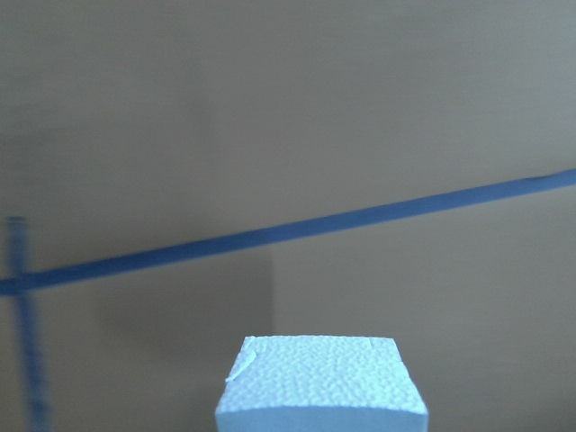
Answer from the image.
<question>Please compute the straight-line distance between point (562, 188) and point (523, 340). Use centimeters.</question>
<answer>My estimate is 9.7 cm.</answer>
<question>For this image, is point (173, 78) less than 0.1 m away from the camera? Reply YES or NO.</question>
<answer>NO</answer>
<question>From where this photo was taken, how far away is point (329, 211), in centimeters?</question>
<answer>Roughly 24.5 cm.</answer>
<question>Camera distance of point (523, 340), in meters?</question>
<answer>Its depth is about 0.257 m.</answer>
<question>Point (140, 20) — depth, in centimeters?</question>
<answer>Estimated at 23.5 cm.</answer>
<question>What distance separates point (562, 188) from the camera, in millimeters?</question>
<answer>Point (562, 188) sits about 258 mm away.</answer>
